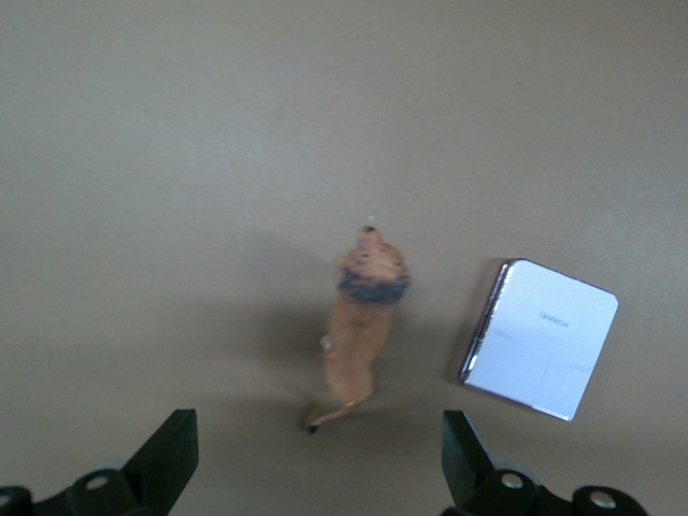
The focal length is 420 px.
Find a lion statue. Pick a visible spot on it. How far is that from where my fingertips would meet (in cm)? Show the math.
Where the fingertips would meet: at (321, 420), depth ≈ 16.4 cm
Lion statue: at (362, 327), depth ≈ 20.5 cm
Forward = object depth − fingertip depth = 20.5 − 16.4 = 4.1 cm
Right of the fingertips ≈ 1.8 cm
Down from the fingertips ≈ -3.0 cm
Total distance = √(forward² + right² + down²) = √(4.1² + 1.8² + (-3.0)²) = 5.4 cm
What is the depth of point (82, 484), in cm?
10.3
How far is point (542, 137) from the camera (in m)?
0.262
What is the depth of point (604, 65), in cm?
26.3
